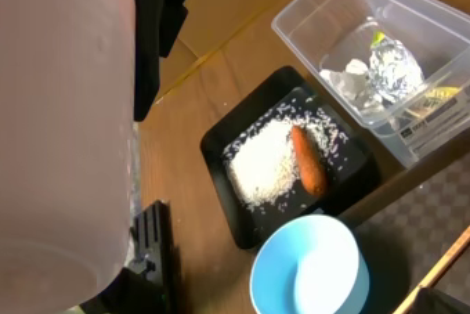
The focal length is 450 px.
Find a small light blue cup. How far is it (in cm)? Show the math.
Location: (310, 278)
Edges: (250, 275), (368, 275)
Span in the image = 368 − 250 = 118 px
True span ≈ 11.9 cm
Distance = focal length × true span / span in the image = 450 × 11.9 / 118 = 45.4 cm
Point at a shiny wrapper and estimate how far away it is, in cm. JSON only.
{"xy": [396, 78], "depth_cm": 51.0}
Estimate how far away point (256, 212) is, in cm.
59.0
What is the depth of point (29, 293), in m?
0.100
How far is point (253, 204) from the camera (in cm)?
60.4
